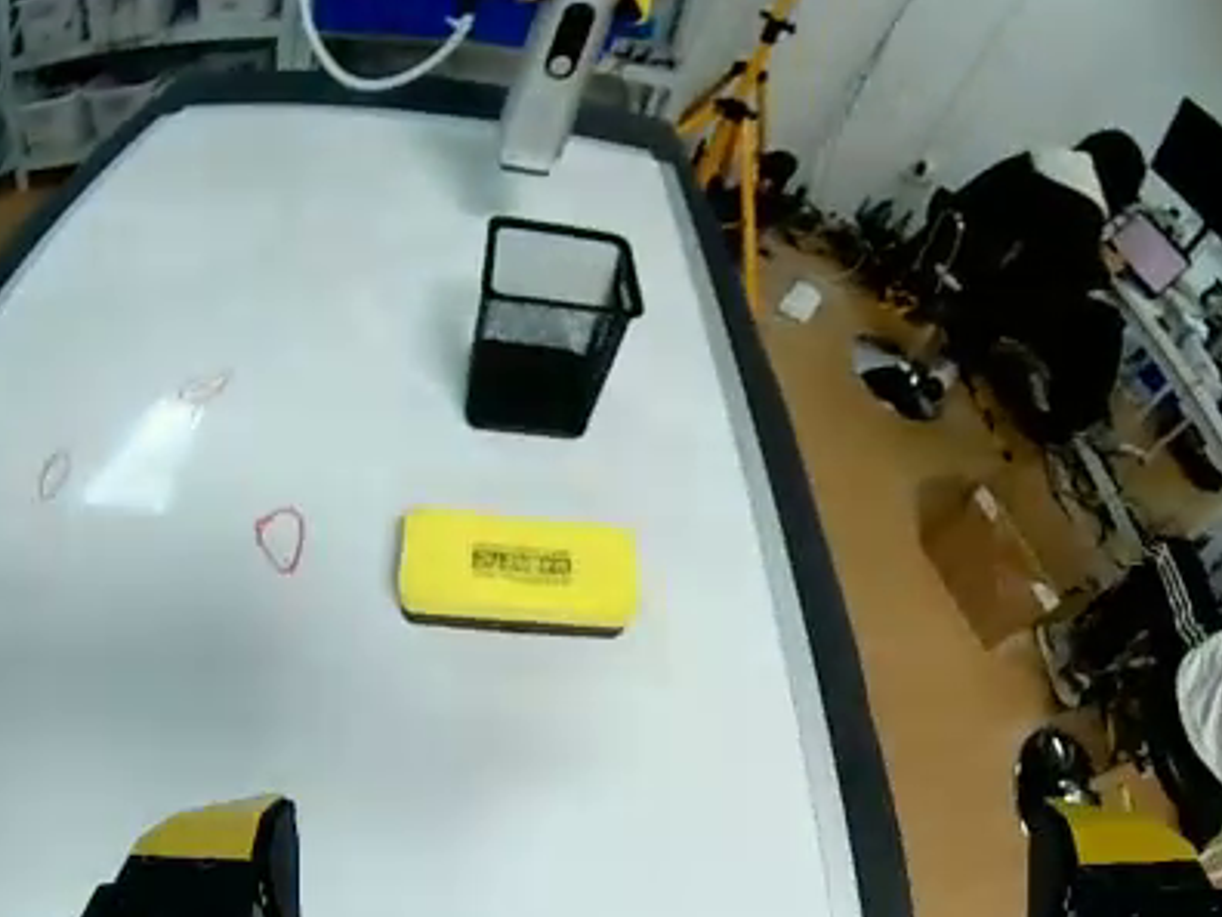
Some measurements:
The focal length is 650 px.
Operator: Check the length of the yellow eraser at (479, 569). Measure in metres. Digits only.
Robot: 0.109
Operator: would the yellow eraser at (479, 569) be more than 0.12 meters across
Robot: no
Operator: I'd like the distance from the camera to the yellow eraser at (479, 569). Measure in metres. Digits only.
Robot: 0.281
